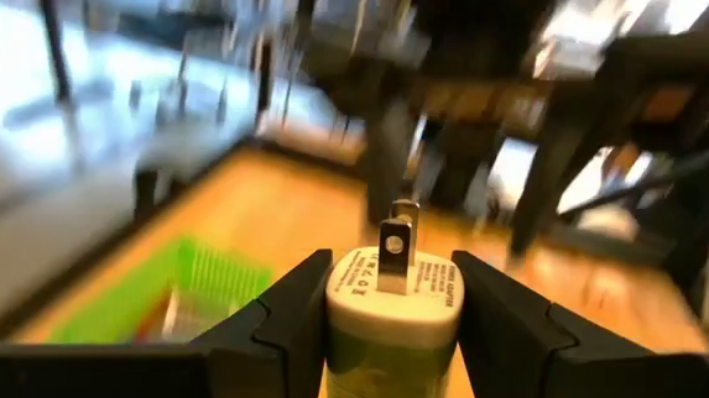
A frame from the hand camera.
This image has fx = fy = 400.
[INFO] farther from camera (the green plug adapter at (x=392, y=330) vs pixel (x=369, y=169)): pixel (x=369, y=169)
[INFO] closer one (pixel (x=412, y=351), pixel (x=575, y=145)): pixel (x=412, y=351)
[INFO] pixel (x=189, y=110) range from camera: 286.3 centimetres
[INFO] which nearer pixel (x=698, y=132) or pixel (x=338, y=211): pixel (x=698, y=132)
[INFO] line length the green plug adapter at (x=392, y=330) to pixel (x=338, y=211): 53.0 centimetres
[INFO] pixel (x=119, y=98) depth estimate: 284.2 centimetres
[INFO] distance pixel (x=575, y=145) to pixel (x=698, y=132): 5.4 centimetres
